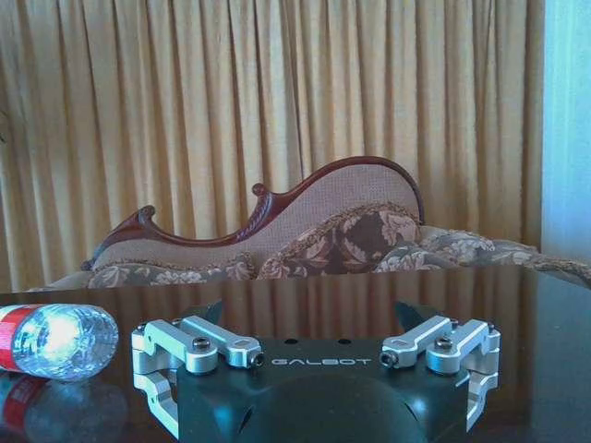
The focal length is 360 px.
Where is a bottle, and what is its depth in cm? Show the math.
Pixel: (60, 341)
Opposite edges: (59, 304), (59, 379)
Size in pixels = 379 - 304 = 75 px
True size ~ 7.2 cm
Distance from the camera = focal length * true size / size in pixels = 360 * 7.2 / 75 = 34.6 cm
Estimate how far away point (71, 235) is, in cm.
227.7
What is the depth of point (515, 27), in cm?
222.2
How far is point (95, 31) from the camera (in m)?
2.139
